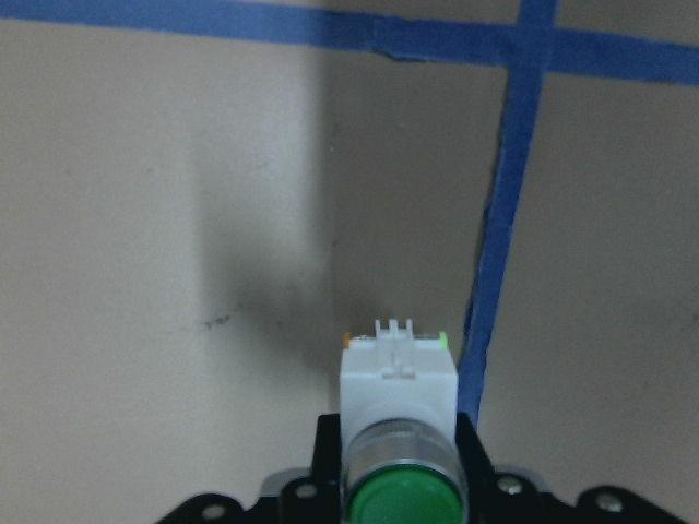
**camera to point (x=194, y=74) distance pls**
0.140 metres

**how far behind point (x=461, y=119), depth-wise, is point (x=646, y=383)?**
0.025 metres

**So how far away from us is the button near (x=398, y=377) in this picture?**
0.130 metres

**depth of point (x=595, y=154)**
0.143 metres

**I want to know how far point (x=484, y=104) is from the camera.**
0.140 metres

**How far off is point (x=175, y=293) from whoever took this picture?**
0.162 metres

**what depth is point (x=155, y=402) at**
0.175 metres

